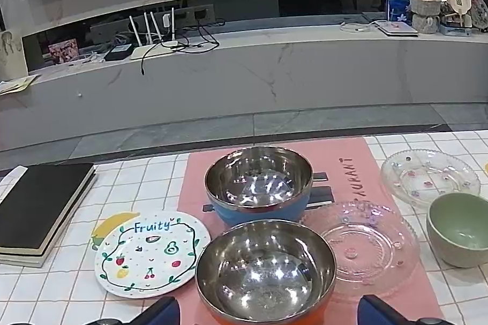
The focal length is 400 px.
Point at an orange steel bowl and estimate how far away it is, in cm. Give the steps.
Pixel: (265, 279)
Edges: (200, 293), (333, 254)
Size in the image = sqrt((333 - 200)^2 + (293 - 254)^2) = 139 px
True size ≈ 12.8 cm
Depth = focal length * true size / size in the image = 400 * 12.8 / 139 = 36.8 cm
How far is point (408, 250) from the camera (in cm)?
45.2
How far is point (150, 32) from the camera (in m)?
1.597
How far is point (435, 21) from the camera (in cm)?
152.3
